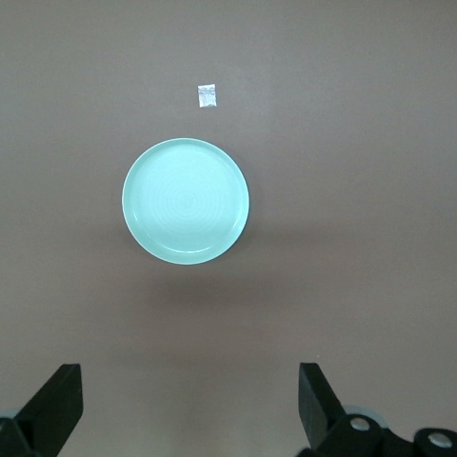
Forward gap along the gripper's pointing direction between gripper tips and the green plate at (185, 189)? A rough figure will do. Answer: 39 centimeters.
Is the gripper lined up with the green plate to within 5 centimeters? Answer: No.
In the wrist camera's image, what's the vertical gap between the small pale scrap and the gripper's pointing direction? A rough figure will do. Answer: 23 centimeters up.
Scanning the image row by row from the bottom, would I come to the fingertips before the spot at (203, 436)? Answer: No.
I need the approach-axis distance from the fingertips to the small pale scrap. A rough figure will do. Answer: 37 centimeters.
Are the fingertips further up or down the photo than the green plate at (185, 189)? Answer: Down.
